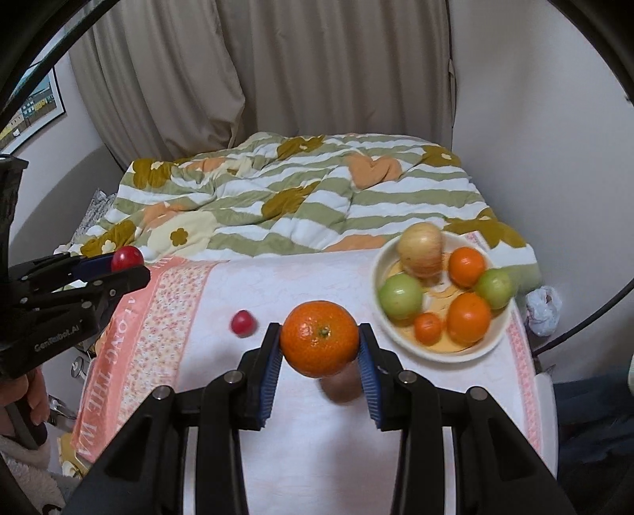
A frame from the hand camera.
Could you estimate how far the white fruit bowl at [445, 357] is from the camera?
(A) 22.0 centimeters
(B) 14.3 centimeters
(A)
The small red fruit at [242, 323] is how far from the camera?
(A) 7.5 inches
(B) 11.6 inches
(B)
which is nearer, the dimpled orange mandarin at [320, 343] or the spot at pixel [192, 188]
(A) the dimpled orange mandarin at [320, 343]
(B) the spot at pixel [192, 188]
(A)
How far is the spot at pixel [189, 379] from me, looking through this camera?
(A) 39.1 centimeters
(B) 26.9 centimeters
(B)
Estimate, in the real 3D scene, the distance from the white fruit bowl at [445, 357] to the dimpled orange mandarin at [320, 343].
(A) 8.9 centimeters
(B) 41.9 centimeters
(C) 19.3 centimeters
(C)
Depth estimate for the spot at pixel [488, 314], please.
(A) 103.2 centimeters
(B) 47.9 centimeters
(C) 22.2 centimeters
(C)
